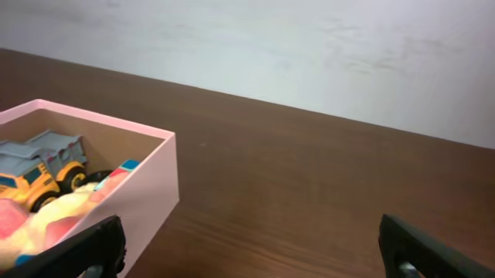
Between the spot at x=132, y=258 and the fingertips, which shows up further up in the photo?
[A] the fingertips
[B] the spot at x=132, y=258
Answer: [A]
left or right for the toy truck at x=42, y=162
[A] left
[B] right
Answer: [A]
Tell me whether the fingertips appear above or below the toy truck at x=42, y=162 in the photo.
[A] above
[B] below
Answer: [B]
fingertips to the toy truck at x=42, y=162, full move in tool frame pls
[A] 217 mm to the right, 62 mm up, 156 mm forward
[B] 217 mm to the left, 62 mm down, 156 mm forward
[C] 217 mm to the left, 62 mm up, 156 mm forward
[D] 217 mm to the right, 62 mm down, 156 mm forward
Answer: [B]
